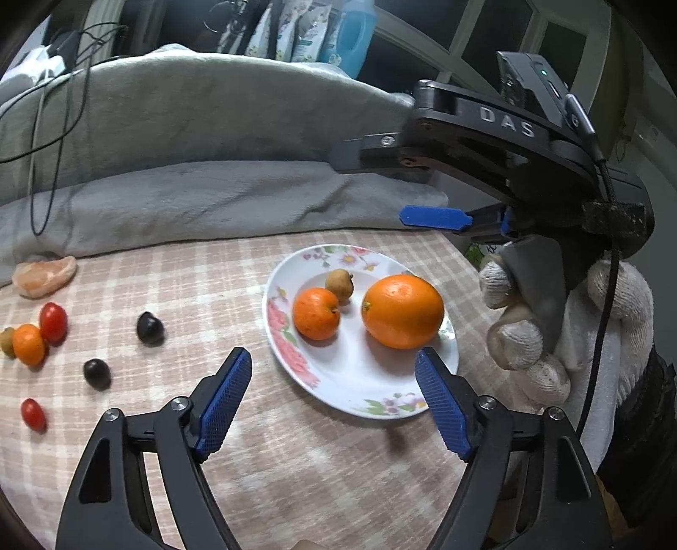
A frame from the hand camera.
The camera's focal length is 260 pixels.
What's the distance to the spot at [557, 268] from the camera position? [millimeters] Digits only.
=> 89
Does the camera see the spot at [465, 253] from a shorter distance than the spot at [129, 412]?
=> No.
Who is nearer to the camera, the spot at [432, 243] or the spot at [147, 330]?
=> spot at [147, 330]
Compared with the spot at [185, 222], is the spot at [339, 419] closer to the camera?
=> Yes.
